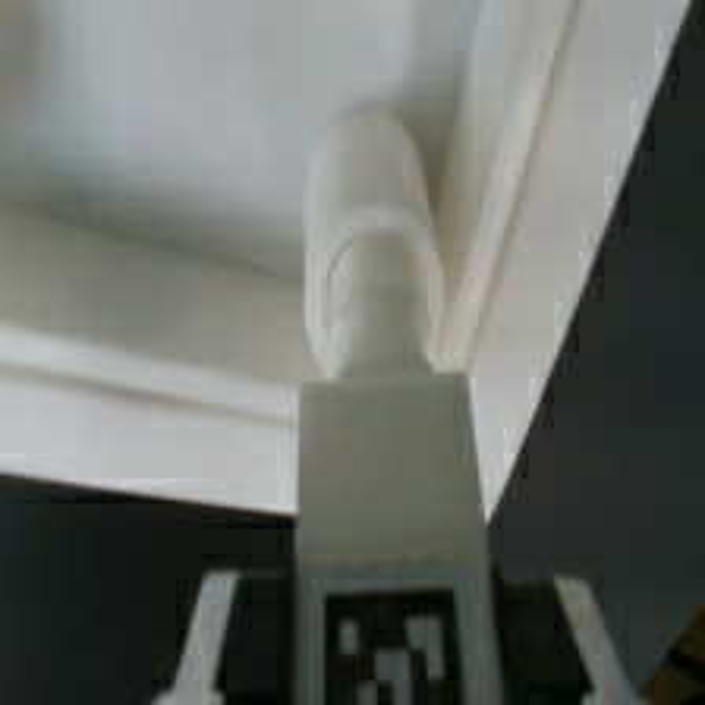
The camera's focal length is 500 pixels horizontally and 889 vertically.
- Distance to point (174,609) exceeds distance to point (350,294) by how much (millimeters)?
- 115 mm.
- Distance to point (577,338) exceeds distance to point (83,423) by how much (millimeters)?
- 38 mm.
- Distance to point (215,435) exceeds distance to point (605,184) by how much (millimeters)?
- 23 mm.
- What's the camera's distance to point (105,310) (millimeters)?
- 125 mm.
